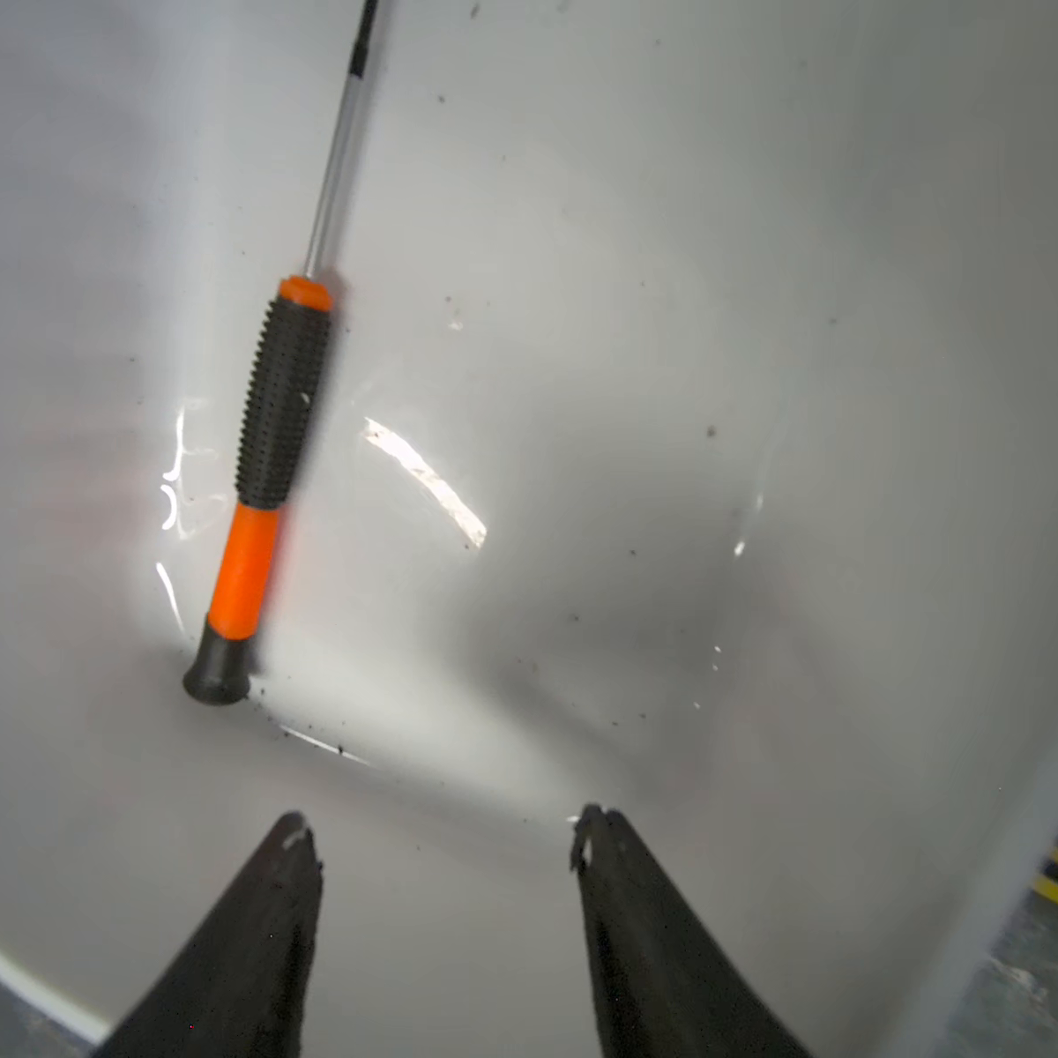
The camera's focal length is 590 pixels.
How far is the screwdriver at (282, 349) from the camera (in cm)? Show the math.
Real size ≈ 1.3 cm
Endpoints: (259, 344), (324, 359)
Size in the image = √((324 − 259)² + (359 − 344)²) = 67 px
Depth = focal length × real size ÷ size in the image = 590 × 1.3 ÷ 67 = 11.4 cm
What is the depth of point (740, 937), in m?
0.10
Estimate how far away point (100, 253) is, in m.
0.12
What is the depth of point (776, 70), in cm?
10.6
